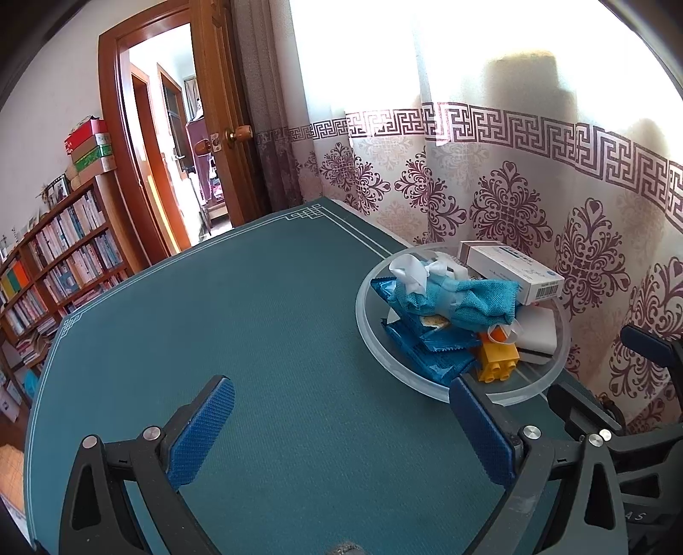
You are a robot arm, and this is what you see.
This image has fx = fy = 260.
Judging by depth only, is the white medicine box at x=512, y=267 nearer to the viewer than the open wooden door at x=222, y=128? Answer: Yes.
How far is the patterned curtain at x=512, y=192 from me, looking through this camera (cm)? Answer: 27.1 cm.
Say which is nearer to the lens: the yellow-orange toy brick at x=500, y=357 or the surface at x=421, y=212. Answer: The yellow-orange toy brick at x=500, y=357.
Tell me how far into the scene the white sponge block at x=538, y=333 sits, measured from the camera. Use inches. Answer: 7.5 in.
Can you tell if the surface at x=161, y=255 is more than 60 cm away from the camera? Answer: Yes.
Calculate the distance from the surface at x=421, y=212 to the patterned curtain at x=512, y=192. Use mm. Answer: 215 mm.
